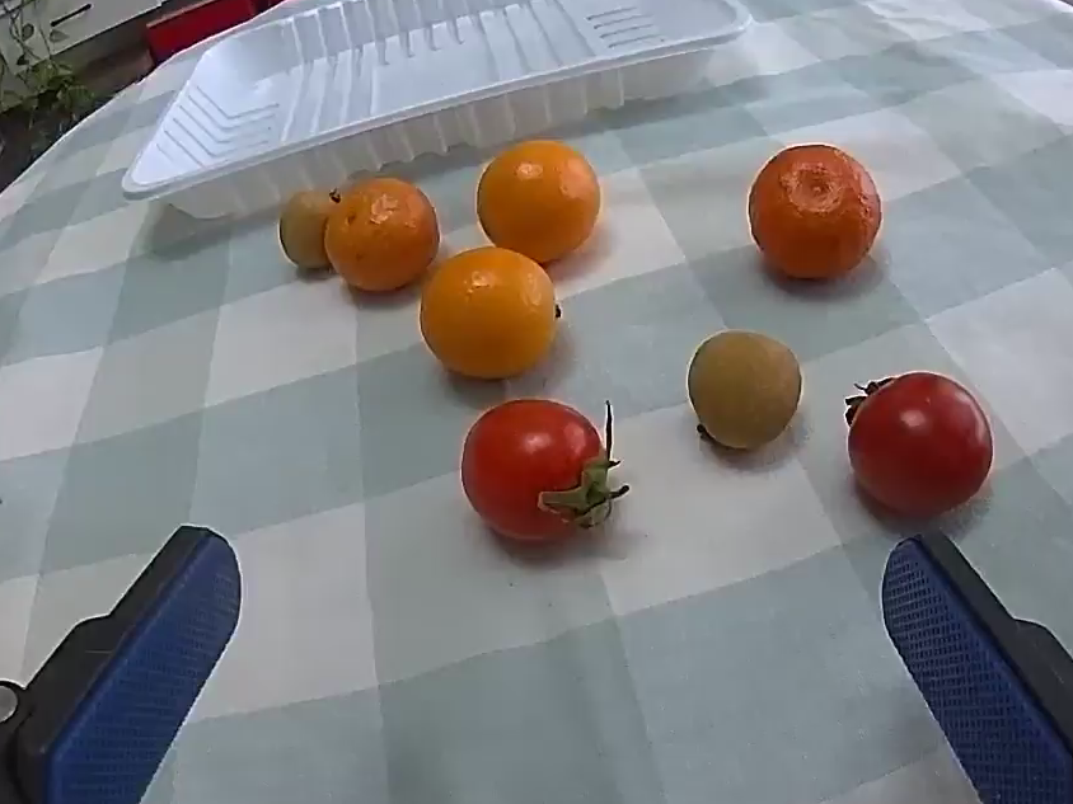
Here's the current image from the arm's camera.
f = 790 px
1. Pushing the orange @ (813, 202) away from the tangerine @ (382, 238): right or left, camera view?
right
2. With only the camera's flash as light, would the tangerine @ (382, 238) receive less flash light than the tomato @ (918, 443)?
yes
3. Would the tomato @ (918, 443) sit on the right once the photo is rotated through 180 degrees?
no
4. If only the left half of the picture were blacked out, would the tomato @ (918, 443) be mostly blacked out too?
no
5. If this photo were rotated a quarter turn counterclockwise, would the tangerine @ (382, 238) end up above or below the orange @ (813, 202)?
below
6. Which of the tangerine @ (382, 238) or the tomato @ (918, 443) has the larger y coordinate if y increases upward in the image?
the tangerine
